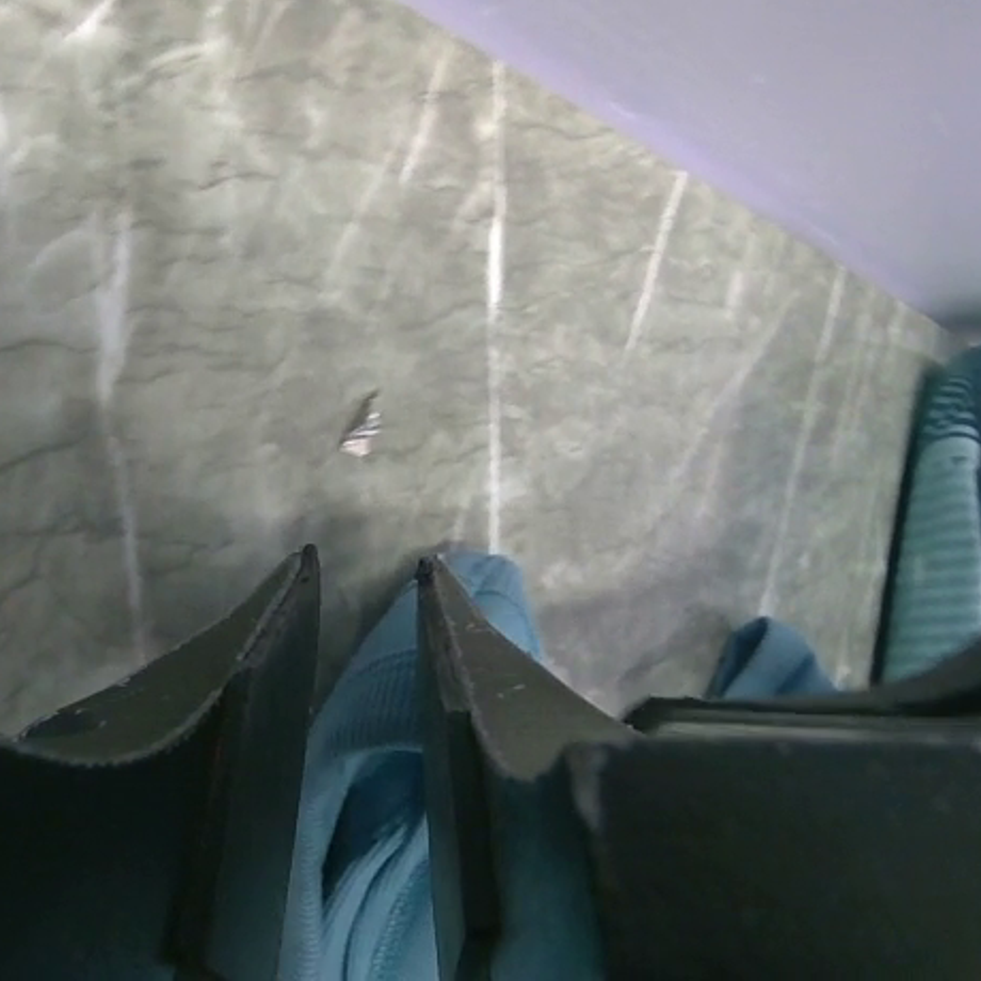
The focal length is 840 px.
Q: Measured only along the gripper's pointing direction, how far away from the fingertips is the small white scrap near 357,438?
A: ~4.0 centimeters.
Q: the depth at the blue cloth near 357,915?
A: ~19.3 centimeters.
